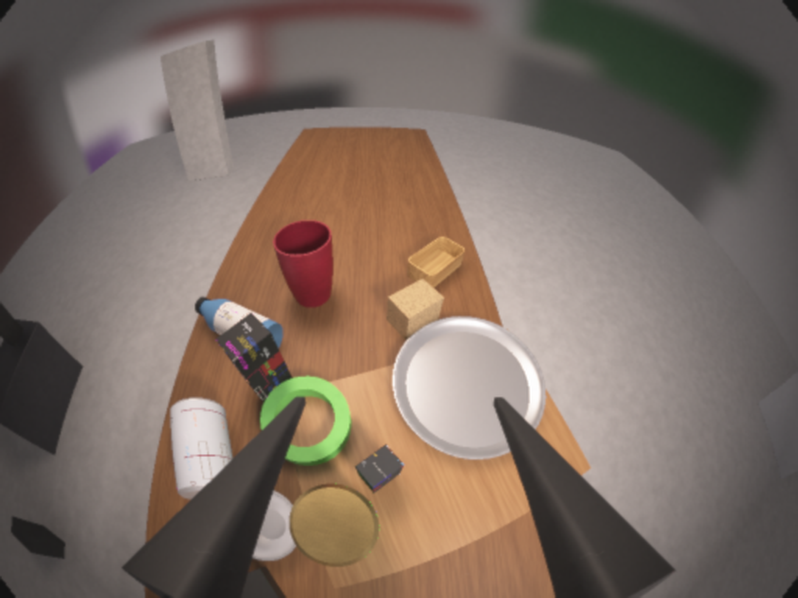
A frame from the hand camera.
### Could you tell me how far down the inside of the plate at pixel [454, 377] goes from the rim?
14 mm

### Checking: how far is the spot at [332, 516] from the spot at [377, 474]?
72 mm

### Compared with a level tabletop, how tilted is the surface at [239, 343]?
0°

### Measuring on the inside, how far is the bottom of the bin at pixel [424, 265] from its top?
32 mm

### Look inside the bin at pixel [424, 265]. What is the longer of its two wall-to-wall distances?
102 mm

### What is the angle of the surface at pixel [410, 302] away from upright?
90°

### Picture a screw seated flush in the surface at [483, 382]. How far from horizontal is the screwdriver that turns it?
90°

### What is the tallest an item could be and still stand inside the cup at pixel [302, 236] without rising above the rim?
116 mm

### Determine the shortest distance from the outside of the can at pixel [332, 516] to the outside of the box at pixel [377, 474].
12 mm

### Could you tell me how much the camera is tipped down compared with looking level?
48°

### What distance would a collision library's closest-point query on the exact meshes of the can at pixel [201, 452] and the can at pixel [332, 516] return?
85 mm

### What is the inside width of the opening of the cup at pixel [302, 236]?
79 mm

